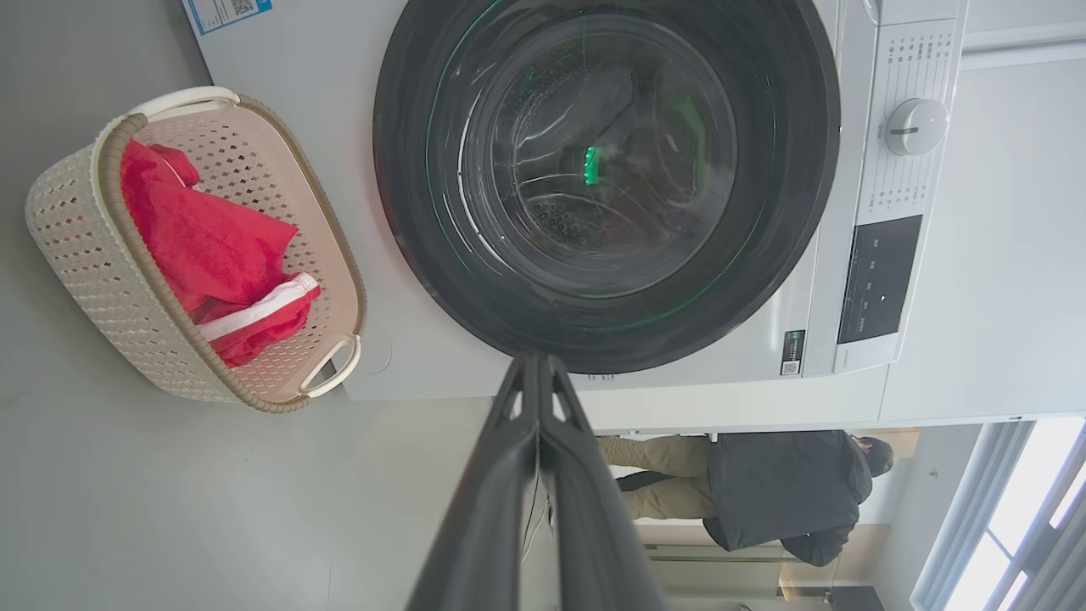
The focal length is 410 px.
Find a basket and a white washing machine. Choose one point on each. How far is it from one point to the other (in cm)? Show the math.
Basket: pixel (243, 181), depth ≈ 42.0 cm
White washing machine: pixel (639, 204), depth ≈ 47.4 cm
Offset across the image ≈ 42.4 cm
Depth offset = 47.4 - 42.0 = 5.4 cm
Distance = √(offset across the image² + depth offset²) = √(42.4² + 5.4²) = 42.7 cm
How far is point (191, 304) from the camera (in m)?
0.345
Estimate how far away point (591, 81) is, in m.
0.428
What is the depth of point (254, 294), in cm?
37.8
